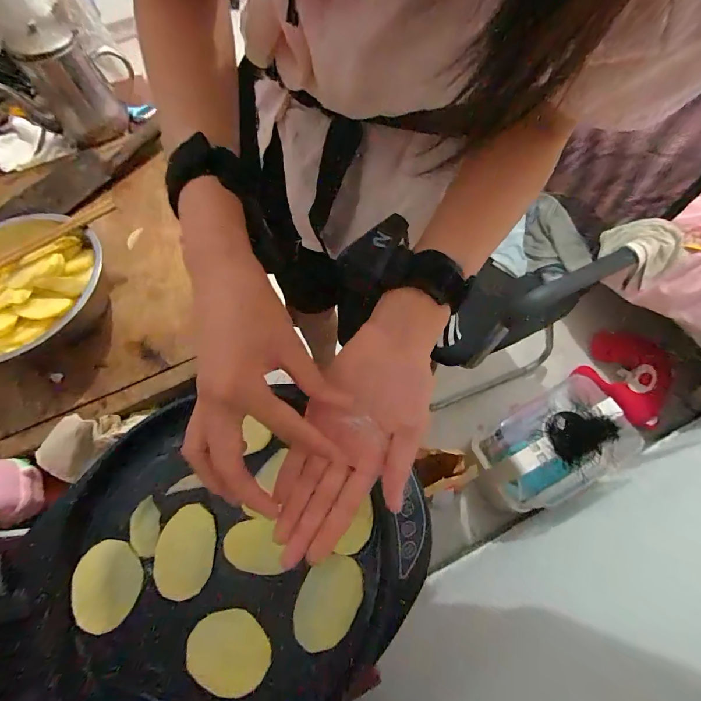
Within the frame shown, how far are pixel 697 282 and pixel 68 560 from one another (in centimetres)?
130.2

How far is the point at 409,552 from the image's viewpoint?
36.5 cm

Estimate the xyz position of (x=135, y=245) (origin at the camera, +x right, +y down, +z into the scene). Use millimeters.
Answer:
(-325, -159, 563)

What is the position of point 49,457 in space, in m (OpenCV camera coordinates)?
(-0.340, 0.121, 0.421)

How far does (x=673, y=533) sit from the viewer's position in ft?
2.77

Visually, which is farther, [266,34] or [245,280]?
[266,34]

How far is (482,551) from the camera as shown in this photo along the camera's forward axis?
38.99 inches

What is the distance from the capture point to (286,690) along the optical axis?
0.32 metres

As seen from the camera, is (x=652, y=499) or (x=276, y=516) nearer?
(x=276, y=516)

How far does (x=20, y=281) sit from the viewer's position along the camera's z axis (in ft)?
1.51

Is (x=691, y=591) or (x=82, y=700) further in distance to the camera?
(x=691, y=591)

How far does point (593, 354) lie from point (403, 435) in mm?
1278

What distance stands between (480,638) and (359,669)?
726 millimetres

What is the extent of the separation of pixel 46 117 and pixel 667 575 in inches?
58.53

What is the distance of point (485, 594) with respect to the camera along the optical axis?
91.7 centimetres

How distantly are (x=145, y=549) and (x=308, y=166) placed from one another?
0.43 metres

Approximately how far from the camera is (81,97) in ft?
2.09

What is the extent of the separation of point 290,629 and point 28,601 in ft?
0.80

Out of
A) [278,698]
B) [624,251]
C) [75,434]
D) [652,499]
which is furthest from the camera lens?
[652,499]

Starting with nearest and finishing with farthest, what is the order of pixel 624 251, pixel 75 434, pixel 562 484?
pixel 75 434 → pixel 624 251 → pixel 562 484

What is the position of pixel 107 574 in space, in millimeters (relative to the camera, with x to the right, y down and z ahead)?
(-239, 221, 367)

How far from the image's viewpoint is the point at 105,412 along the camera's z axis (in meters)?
0.44

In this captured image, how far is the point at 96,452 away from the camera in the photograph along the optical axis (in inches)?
17.30
